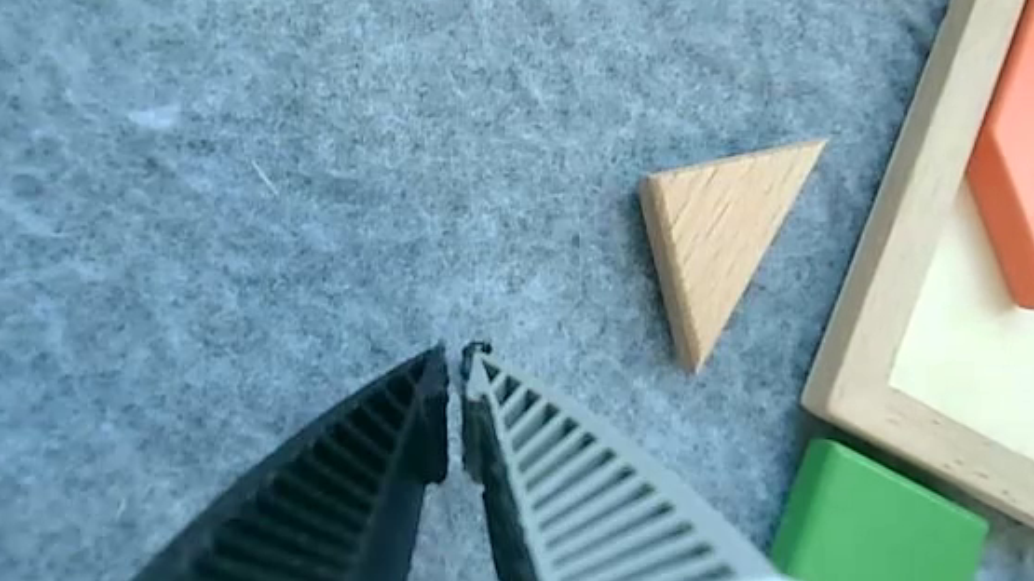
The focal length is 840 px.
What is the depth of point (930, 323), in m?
0.15
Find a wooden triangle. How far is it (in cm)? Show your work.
Location: (714, 216)
Edges: (639, 190), (761, 258)
Apparent size = √((761 − 639)² + (258 − 190)²) = 140 px
Physical size ≈ 2.4 cm
Depth = focal length × physical size ÷ apparent size = 840 × 2.4 ÷ 140 = 14.4 cm
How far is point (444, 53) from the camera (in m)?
0.14
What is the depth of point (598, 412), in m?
0.14
